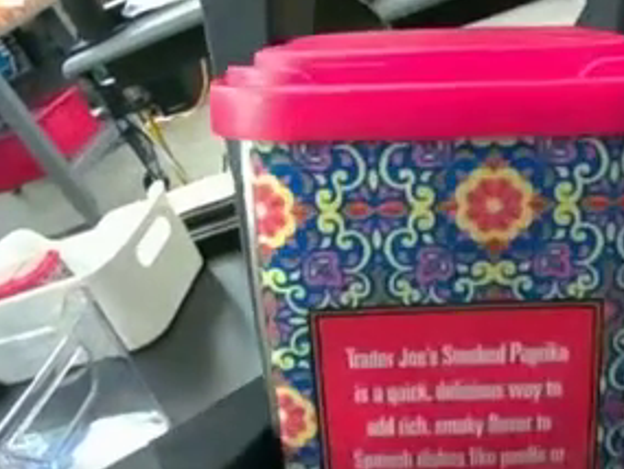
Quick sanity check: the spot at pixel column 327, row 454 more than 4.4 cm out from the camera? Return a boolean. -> True
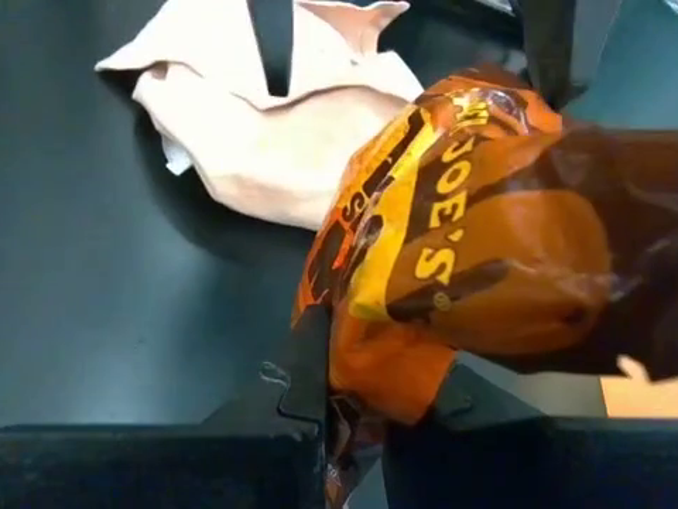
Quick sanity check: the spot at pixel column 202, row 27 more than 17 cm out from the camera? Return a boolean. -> True
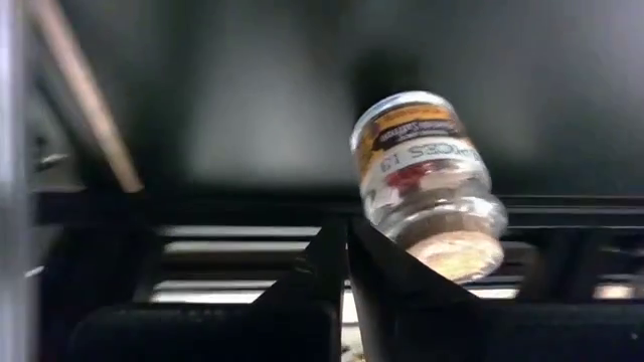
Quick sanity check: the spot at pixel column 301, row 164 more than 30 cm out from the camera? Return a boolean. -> False
